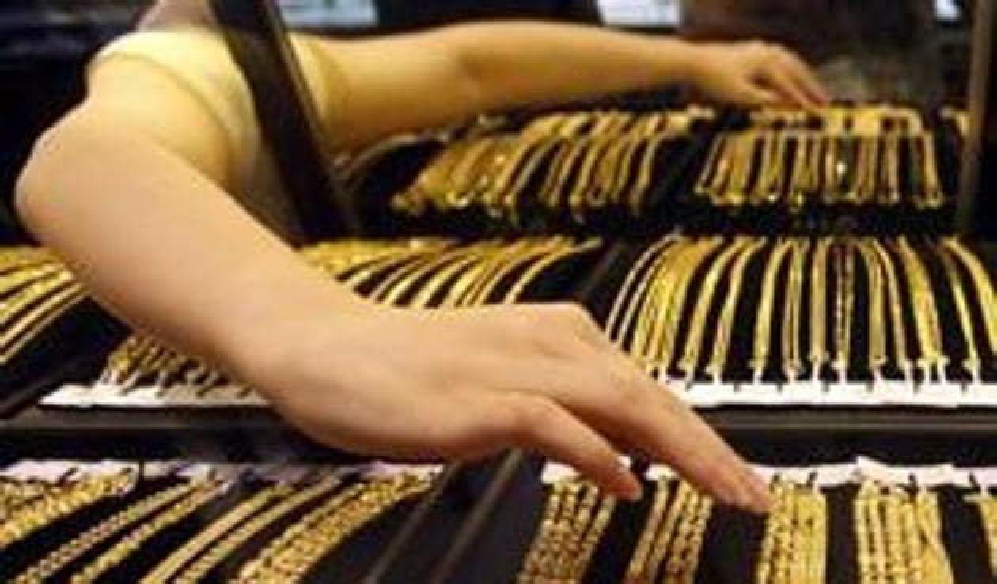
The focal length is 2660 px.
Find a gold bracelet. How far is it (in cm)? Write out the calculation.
Location: (730, 310)
Endpoints: (714, 382), (755, 239)
Apparent size = √((755 - 714)² + (382 - 239)²) = 149 px
True size ≈ 8.5 cm
Distance from the camera = focal length × true size / apparent size = 2660 × 8.5 / 149 = 151.7 cm
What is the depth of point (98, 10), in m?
1.836
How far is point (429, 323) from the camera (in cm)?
127.3
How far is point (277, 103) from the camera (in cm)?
179.4
